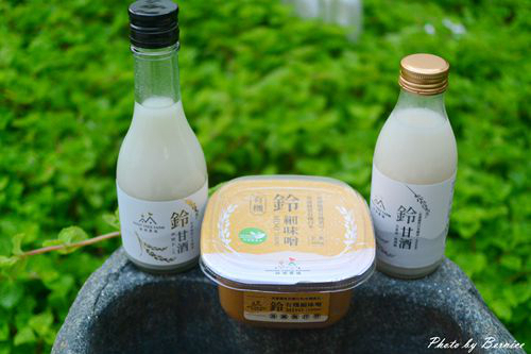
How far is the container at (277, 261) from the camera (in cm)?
51.7
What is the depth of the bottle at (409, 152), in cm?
50.4
